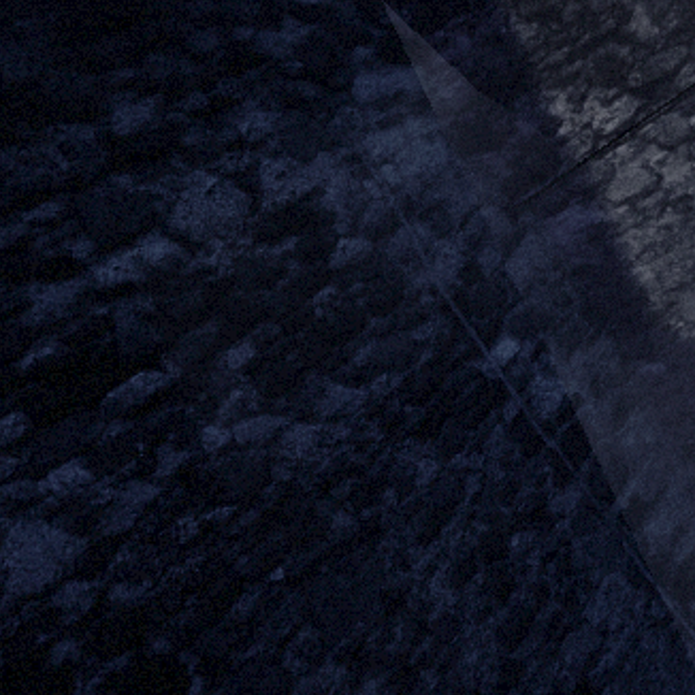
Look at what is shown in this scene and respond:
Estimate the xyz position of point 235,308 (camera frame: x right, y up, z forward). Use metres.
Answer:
(-0.42, 0.16, 2.76)

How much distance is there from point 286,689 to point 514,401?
157 cm

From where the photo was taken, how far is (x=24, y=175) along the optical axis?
2558 mm

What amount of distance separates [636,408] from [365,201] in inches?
72.9

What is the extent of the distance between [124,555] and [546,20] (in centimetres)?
296

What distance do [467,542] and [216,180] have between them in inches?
73.0

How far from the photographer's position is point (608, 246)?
3.50 metres

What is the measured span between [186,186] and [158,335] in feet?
2.04

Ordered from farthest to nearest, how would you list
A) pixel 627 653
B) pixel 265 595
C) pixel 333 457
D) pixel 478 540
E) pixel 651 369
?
pixel 651 369, pixel 627 653, pixel 478 540, pixel 333 457, pixel 265 595

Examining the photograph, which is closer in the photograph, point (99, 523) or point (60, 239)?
point (99, 523)

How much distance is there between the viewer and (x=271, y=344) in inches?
110

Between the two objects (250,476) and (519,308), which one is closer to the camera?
(250,476)

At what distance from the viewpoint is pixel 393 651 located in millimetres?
2684

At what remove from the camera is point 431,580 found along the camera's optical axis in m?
2.82

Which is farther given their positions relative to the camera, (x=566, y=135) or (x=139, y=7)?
(x=566, y=135)

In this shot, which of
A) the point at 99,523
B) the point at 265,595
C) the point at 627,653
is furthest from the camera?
the point at 627,653

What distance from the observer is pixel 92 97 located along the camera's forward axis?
2.73m

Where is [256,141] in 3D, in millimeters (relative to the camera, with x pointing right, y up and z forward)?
(-366, 880, 2979)

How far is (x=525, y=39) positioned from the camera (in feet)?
10.7

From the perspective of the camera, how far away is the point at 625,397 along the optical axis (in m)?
3.55

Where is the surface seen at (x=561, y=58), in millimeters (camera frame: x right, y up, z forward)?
(1066, 1429, 3230)

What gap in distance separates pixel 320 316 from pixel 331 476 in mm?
661

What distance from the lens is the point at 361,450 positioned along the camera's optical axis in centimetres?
283
